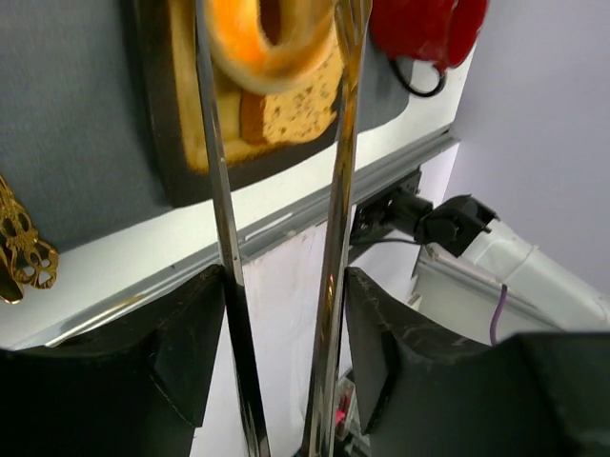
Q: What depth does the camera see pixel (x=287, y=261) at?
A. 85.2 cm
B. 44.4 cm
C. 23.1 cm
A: B
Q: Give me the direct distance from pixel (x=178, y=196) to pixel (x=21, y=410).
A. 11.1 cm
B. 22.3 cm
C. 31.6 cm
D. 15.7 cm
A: B
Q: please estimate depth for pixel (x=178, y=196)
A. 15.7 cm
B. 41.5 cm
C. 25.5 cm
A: C
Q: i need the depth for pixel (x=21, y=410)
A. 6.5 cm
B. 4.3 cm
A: B
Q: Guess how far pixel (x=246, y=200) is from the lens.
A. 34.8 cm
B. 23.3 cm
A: A
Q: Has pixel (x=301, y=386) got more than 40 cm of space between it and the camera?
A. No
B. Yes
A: B
